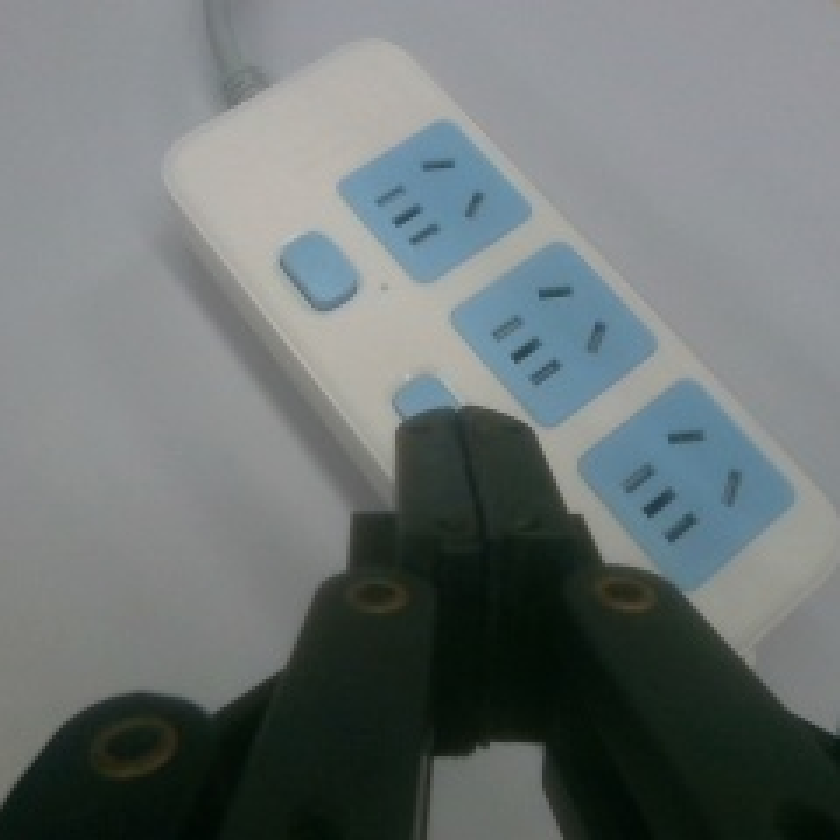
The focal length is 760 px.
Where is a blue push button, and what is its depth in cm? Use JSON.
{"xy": [316, 267], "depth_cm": 16.9}
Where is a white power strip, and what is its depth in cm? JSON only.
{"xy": [421, 288], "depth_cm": 17.0}
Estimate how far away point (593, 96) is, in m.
0.226
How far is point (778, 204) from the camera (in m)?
0.217
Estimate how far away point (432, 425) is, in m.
0.113
